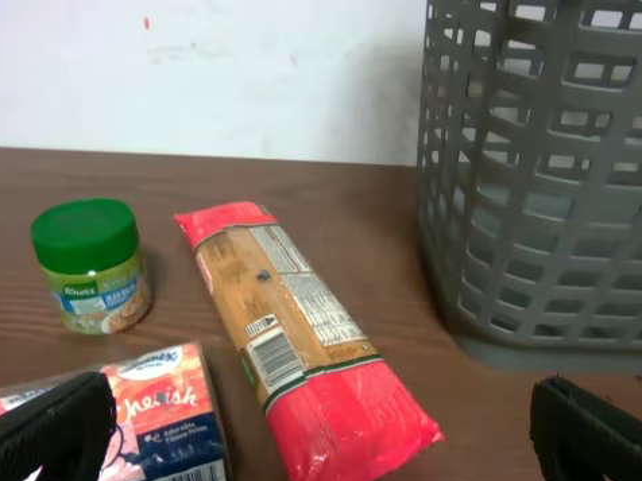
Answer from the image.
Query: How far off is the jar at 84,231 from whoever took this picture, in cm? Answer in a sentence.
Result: The jar at 84,231 has a depth from the camera of 29 cm.
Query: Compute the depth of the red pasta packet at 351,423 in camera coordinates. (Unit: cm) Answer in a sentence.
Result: The red pasta packet at 351,423 is at a depth of 24 cm.
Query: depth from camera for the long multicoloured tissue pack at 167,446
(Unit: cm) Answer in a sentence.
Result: The long multicoloured tissue pack at 167,446 is at a depth of 20 cm.
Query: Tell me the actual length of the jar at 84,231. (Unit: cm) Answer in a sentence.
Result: The maximum extent of the jar at 84,231 is roughly 10 cm.
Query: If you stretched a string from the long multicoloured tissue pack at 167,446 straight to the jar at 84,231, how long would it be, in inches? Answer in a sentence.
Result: The direct distance between the long multicoloured tissue pack at 167,446 and the jar at 84,231 works out to 6 in.
